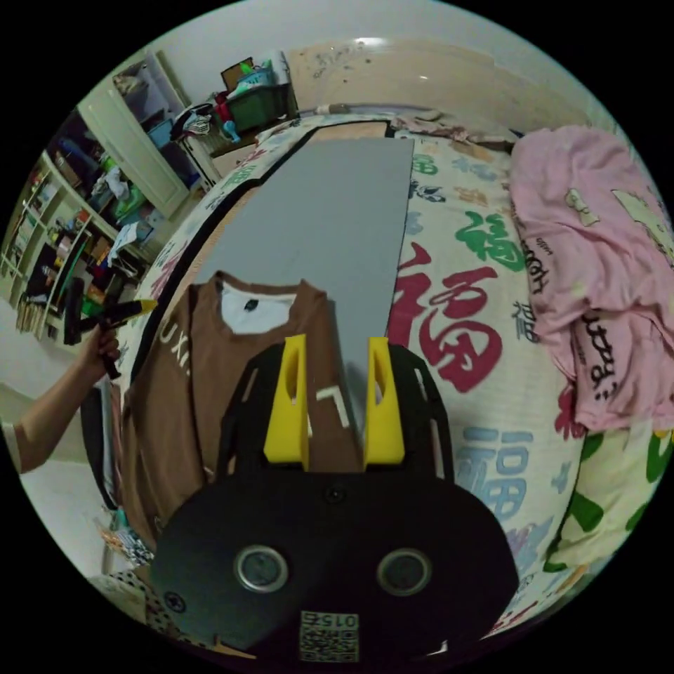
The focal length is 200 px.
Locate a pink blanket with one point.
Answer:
(597, 266)

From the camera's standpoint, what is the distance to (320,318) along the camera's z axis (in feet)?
1.014

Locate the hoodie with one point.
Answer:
[210,379]

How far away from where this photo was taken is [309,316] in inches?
12.36
